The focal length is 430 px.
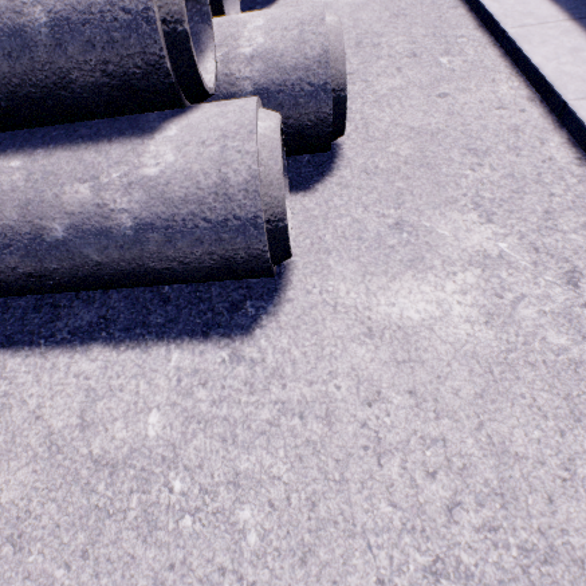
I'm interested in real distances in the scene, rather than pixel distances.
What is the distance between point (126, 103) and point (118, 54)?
0.92ft

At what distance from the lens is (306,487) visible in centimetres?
201

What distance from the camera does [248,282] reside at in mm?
2707

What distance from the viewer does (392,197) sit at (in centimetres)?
305

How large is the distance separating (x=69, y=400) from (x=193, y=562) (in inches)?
42.5

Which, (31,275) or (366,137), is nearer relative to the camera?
(31,275)

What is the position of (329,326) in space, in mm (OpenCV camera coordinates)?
(189, 181, 2485)

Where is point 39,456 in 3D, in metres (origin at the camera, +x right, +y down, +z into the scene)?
(-1.31, 0.84, 2.14)

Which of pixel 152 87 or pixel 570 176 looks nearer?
pixel 152 87

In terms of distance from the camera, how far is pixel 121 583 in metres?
1.83

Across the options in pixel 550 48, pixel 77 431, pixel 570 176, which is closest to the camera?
pixel 77 431

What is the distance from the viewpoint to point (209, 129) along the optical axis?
2.09 metres

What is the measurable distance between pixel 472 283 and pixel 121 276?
201 cm

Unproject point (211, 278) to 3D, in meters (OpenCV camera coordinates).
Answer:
(-0.49, -0.09, 2.47)

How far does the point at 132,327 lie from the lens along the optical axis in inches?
101

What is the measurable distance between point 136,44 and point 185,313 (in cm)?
149

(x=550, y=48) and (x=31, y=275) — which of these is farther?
(x=550, y=48)

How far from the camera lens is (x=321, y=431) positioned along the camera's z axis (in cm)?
215

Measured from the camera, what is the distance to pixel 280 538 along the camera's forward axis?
6.25ft

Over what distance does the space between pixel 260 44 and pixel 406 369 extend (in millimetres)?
2224

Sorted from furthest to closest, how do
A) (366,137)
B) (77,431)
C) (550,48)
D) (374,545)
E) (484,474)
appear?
1. (550,48)
2. (366,137)
3. (77,431)
4. (484,474)
5. (374,545)

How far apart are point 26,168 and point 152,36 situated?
3.13 feet

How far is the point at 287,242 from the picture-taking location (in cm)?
233
